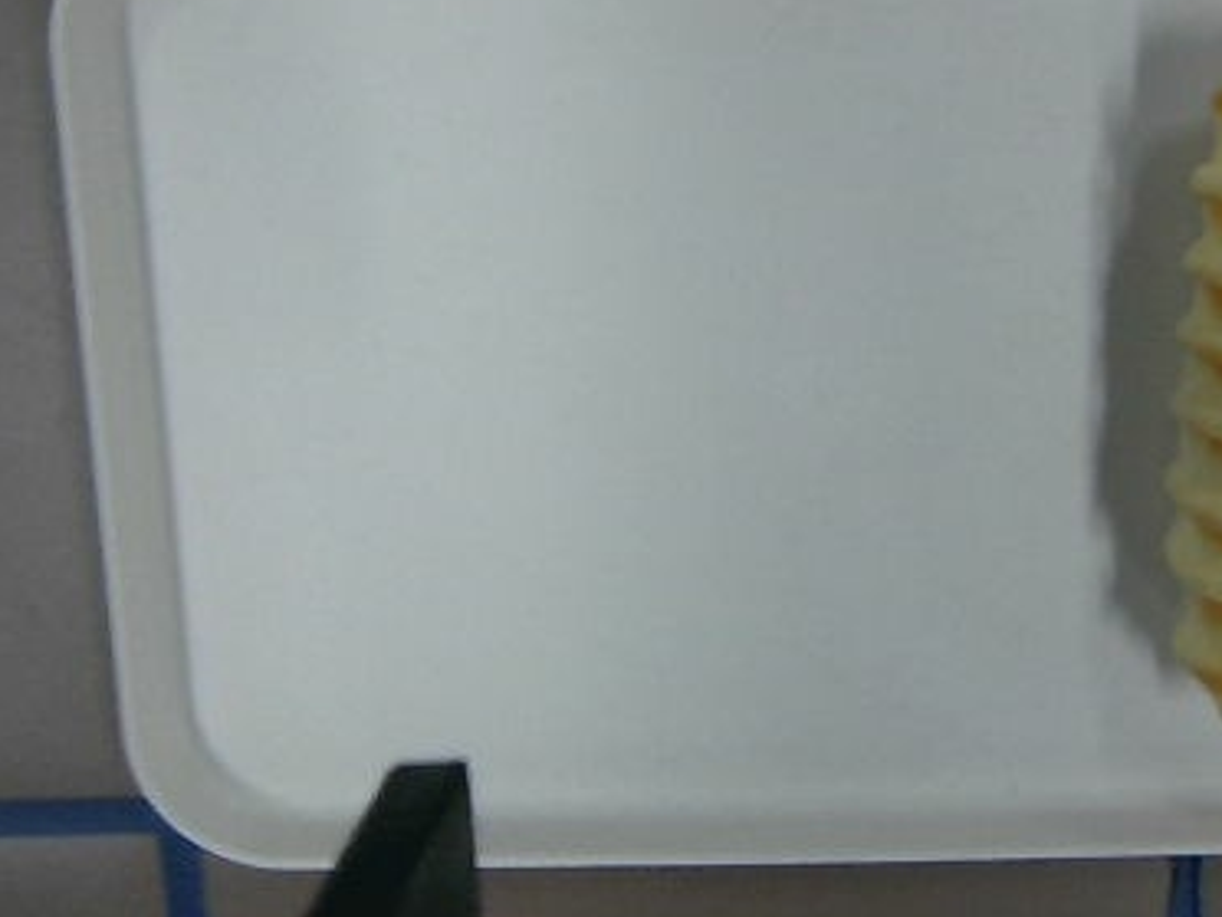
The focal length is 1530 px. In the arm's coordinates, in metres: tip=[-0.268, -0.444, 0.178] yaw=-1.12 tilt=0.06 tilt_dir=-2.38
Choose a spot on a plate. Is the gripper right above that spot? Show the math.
Plate: pixel (635, 294)
Where the gripper would land: (854, 359)
Gap right in the picture ≈ -0.049 m
Gap up in the picture ≈ 0.016 m
Picture right, in the arm's axes = (cos(yaw), sin(yaw)) = (cos(-1.12), sin(-1.12)) = (0.436, -0.900)
Picture up, in the arm's axes = (-sin(yaw), cos(yaw)) = (0.900, 0.436)
Move = gap right × picture right + gap up × picture up = -0.049 × (0.436, -0.900) + 0.016 × (0.900, 0.436) = (-0.007, 0.051) m
New position = tip + move = (-0.268, -0.444) + (-0.007, 0.051) = (-0.275, -0.393) m
Length of the move = √((-0.007)² + 0.051²) = 0.051 m
Lined up (within 0.02 m)? 0.051 ≥ 0.02, so no
